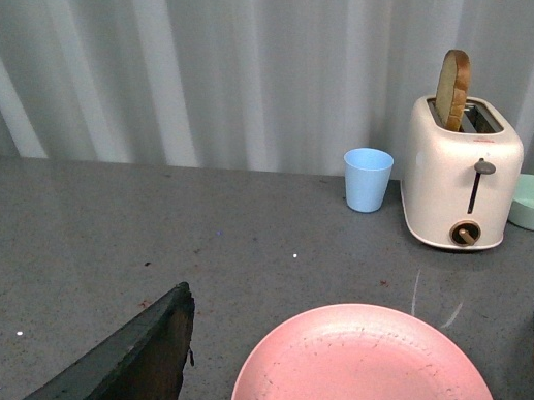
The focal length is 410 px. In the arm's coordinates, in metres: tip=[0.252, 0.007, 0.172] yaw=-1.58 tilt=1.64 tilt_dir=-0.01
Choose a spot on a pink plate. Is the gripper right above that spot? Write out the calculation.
Pink plate: at (367, 386)
Spot straight below the gripper: below the image
Offset right in the image ≈ 0.038 m
Offset up in the image ≈ 0.198 m
Image right, in the arm's axes = (cos(yaw), sin(yaw)) = (cos(-1.58), sin(-1.58)) = (-0.009, -1.000)
Image up, in the arm's axes = (-sin(yaw), cos(yaw)) = (1.000, -0.009)
Move = offset right × image right + offset up × image up = 0.038 × (-0.009, -1.000) + 0.198 × (1.000, -0.009) = (0.198, -0.040) m
Goal = tip + move = (0.252, 0.007) + (0.198, -0.040) = (0.450, -0.033) m
Length of the move = √(0.198² + (-0.040)²) = 0.202 m
Lined up (within 0.02 m)? 0.202 ≥ 0.02, so no
